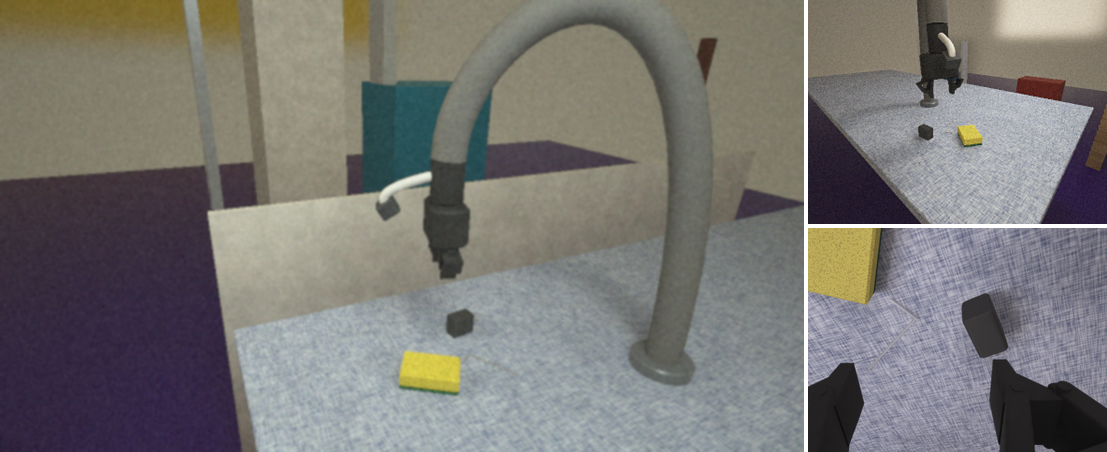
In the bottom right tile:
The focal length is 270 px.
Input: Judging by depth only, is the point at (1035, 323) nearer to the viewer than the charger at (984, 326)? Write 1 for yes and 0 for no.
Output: 0
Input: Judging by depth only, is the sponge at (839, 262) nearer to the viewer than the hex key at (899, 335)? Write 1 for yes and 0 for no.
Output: 1
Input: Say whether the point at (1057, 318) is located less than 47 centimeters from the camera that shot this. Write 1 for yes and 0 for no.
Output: 1
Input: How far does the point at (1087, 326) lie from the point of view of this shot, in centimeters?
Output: Looks like 26.6 centimeters.
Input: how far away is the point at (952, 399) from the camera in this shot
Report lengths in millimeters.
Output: 318 millimeters.
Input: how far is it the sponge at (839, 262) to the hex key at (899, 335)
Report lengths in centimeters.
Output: Estimated: 9.1 centimeters.
